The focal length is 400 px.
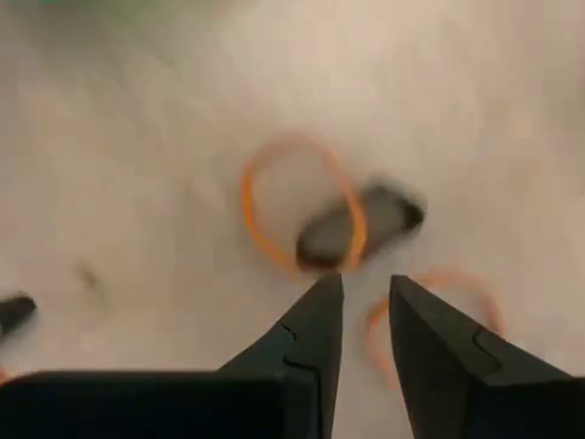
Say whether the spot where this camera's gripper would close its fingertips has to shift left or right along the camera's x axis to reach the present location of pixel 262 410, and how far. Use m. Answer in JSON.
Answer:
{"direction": "left", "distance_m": 0.024}

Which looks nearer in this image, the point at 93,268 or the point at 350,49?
the point at 350,49

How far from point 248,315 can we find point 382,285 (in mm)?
64

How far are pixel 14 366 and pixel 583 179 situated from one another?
0.927ft

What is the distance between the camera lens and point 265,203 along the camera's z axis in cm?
18.0

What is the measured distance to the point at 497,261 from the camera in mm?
171

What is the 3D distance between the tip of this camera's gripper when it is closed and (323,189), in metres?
0.076

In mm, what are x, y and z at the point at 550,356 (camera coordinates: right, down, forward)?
(121, 65, 174)

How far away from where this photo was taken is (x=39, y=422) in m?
0.038

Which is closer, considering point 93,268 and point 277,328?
point 277,328

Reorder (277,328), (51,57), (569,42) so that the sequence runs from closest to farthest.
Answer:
(277,328), (569,42), (51,57)

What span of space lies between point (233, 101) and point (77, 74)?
7.0 cm

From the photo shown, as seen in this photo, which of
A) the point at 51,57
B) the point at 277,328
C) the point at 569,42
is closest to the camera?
the point at 277,328

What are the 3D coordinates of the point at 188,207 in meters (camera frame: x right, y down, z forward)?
(-0.047, -0.005, 0.185)

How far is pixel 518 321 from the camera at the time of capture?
173 millimetres

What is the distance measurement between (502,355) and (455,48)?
14.2 centimetres

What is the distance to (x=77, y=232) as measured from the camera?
0.193 m

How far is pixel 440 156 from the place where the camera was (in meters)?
0.168

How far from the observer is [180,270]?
0.190m

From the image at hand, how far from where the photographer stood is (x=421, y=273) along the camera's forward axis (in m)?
0.176

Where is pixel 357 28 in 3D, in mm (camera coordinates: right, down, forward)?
(28, -80, 164)

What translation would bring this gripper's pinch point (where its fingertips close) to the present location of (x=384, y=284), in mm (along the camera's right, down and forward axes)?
(21, 11, 71)

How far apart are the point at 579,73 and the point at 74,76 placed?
21.8cm

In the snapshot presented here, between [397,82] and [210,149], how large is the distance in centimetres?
8.7

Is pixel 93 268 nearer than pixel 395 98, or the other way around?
pixel 395 98

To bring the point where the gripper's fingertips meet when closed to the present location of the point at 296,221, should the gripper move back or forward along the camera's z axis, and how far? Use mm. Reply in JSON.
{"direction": "forward", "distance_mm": 72}

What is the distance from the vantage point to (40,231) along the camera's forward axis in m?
0.196
